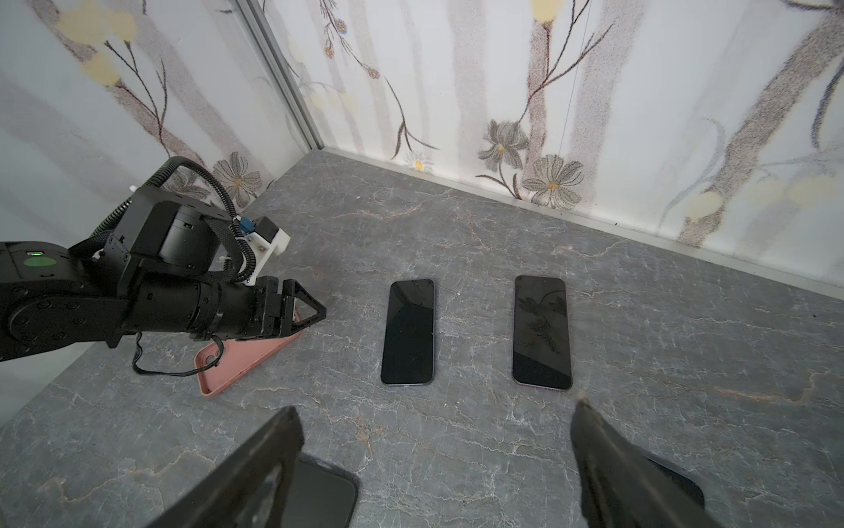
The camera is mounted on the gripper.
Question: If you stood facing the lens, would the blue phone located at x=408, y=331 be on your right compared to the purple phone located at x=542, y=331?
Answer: yes

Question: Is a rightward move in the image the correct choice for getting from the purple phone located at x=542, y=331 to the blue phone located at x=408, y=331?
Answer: no

